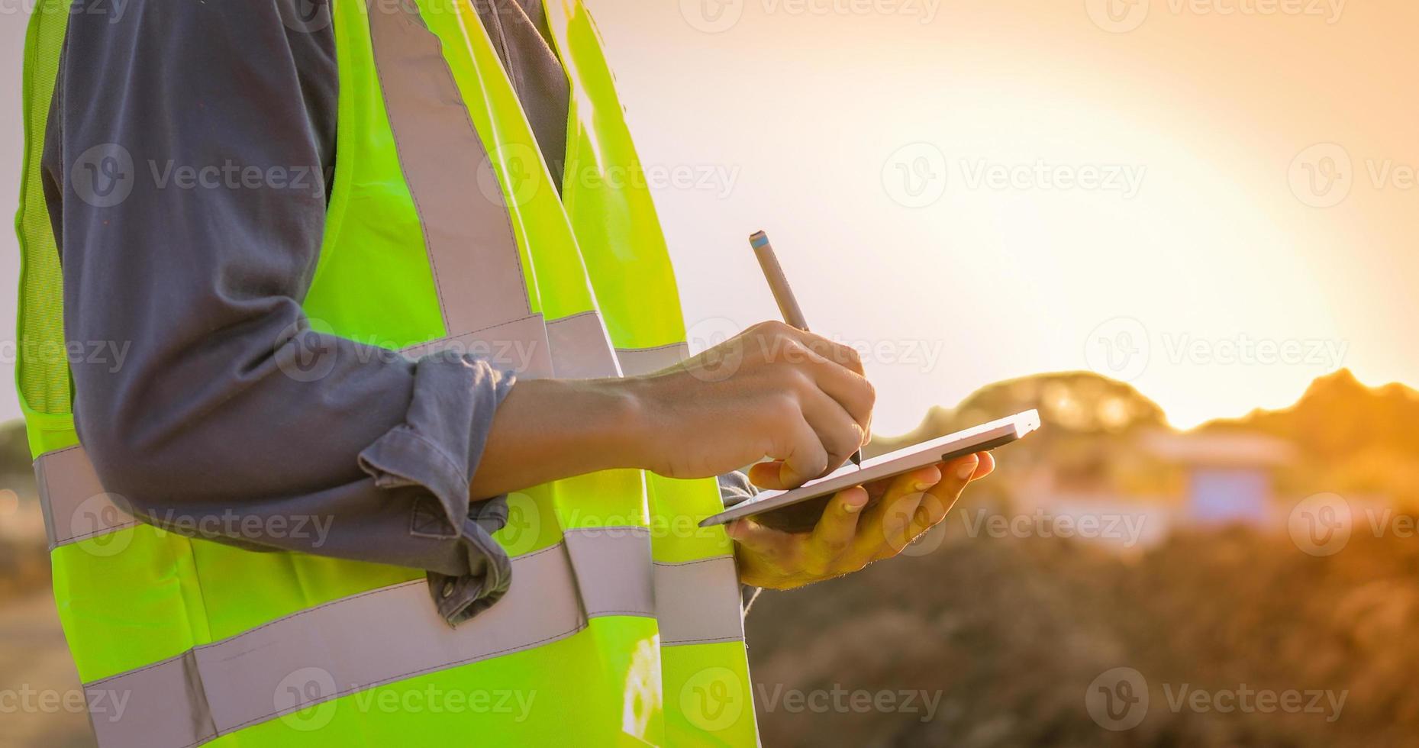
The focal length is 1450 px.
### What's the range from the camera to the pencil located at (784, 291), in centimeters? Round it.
84 cm.

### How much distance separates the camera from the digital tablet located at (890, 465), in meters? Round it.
0.74 m.

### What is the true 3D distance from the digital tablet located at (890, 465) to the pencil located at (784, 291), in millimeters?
148 mm.

